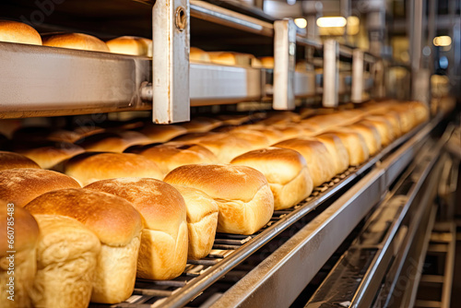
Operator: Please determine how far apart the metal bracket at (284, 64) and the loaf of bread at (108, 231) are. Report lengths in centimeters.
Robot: 80.6 cm
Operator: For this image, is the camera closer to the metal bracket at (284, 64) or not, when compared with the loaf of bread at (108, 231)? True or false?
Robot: false
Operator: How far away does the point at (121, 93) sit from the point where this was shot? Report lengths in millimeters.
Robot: 1127 mm
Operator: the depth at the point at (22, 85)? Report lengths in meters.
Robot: 0.962 m
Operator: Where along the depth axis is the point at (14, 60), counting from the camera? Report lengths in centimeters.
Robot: 94.8 cm
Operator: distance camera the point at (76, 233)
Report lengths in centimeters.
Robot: 95.1 cm
